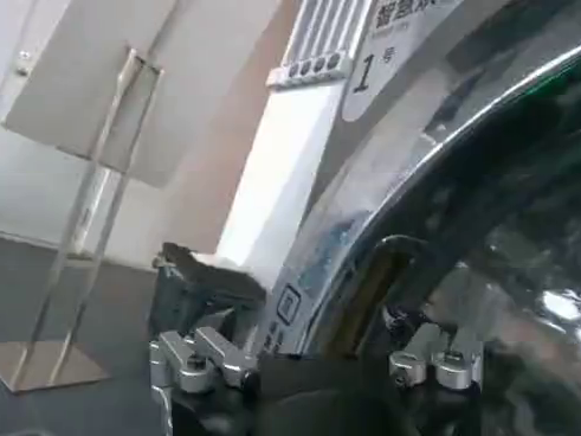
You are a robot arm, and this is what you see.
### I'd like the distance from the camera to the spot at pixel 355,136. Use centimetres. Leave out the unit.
29.0

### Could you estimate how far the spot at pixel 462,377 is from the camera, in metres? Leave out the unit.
0.137

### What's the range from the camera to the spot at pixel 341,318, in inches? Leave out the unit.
8.7

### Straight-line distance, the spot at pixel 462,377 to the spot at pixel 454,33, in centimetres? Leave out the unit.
19.3

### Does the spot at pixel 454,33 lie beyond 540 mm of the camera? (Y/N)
N

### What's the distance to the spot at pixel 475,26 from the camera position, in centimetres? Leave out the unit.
21.7

